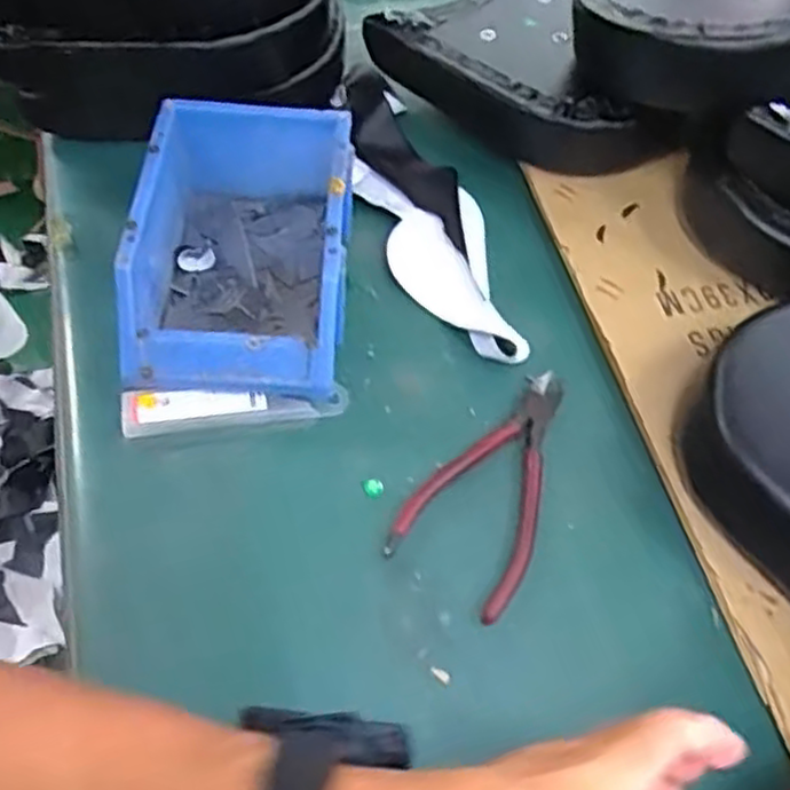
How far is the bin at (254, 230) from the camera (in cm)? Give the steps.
Opposite edges: (228, 103), (228, 391)
Actual span ≈ 17.6 cm
Apparent span = 391 - 103 = 288 px
Focal length ≈ 820 px
Depth = focal length · actual span / apparent span = 820 · 17.6 / 288 = 50.1 cm
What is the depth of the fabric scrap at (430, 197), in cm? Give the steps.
Opposite edges: (355, 65), (489, 359)
Actual span ≈ 22.2 cm
Apparent span = √((489 - 355)² + (359 - 65)²) = 323 px
Depth = focal length · actual span / apparent span = 820 · 22.2 / 323 = 56.4 cm
